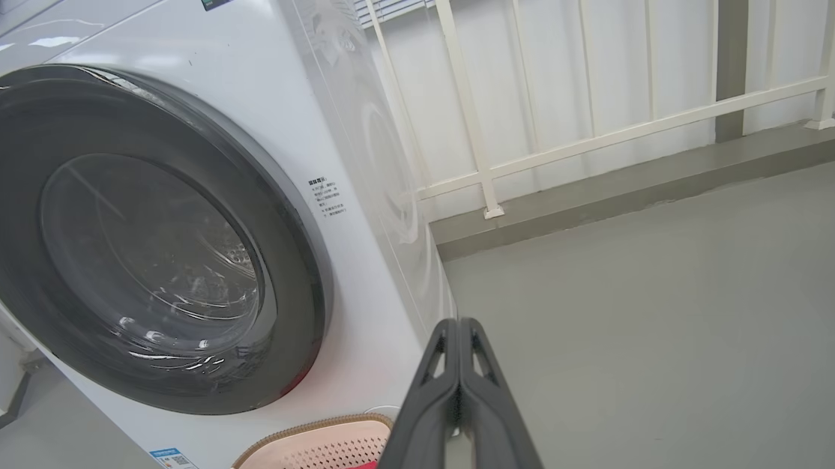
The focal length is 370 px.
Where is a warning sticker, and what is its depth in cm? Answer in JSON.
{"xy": [324, 188], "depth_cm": 41.9}
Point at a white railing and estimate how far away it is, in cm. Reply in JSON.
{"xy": [834, 76], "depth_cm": 104.0}
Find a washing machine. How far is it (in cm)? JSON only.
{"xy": [202, 240], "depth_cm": 48.9}
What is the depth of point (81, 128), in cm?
37.0
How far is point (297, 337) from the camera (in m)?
0.463
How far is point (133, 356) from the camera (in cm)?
52.5
